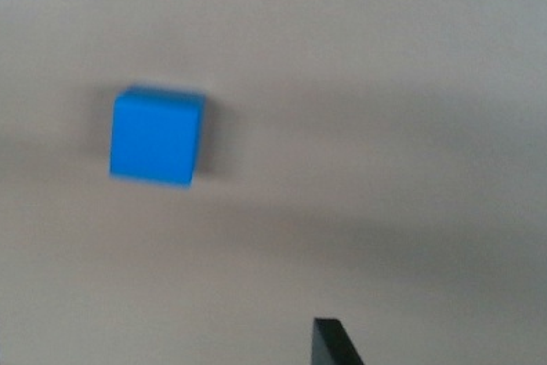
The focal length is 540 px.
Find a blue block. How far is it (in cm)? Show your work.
Location: (156, 123)
Edge pixels: (112, 129), (198, 140)
Size in the image = sqrt((198 - 112)^2 + (140 - 129)^2) = 87 px
Physical size ≈ 4.9 cm
Distance = focal length * physical size / size in the image = 540 * 4.9 / 87 = 30.4 cm
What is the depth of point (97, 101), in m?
0.358
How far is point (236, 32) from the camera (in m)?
0.338
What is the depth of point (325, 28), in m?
0.333
